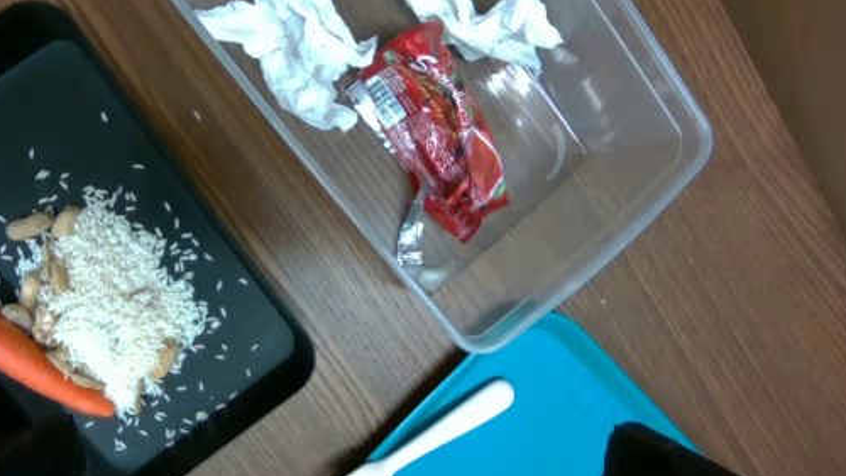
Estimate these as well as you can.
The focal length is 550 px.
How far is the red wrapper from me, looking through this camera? Approximately 0.347m
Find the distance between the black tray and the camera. Approximately 0.330m
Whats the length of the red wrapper Approximately 0.122m
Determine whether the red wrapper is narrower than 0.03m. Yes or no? No
